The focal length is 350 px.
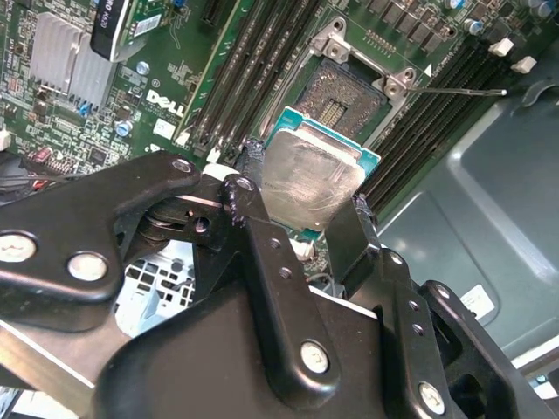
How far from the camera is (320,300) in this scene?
0.086m

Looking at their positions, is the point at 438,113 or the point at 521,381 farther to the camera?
the point at 438,113

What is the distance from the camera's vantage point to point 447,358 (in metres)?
0.100

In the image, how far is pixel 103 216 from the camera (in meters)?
0.071

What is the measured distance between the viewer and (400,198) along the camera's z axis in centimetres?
27.5

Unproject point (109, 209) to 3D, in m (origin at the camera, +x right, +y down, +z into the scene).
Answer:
(-0.036, 0.000, 0.074)

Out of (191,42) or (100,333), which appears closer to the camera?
(100,333)

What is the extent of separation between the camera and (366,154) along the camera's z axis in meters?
0.146

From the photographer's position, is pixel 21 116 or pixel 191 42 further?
pixel 21 116

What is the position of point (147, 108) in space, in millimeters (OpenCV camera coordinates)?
(-89, -68, 235)

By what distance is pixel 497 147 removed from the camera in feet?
0.728

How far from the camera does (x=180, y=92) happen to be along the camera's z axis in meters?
0.229

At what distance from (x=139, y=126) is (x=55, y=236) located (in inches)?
7.86

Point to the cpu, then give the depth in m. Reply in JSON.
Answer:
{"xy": [311, 174], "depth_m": 0.142}

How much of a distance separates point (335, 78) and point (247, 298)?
18.3cm

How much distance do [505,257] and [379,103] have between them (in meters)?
0.120

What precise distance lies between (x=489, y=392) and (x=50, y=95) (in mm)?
278

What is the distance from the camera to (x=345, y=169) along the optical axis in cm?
14.1
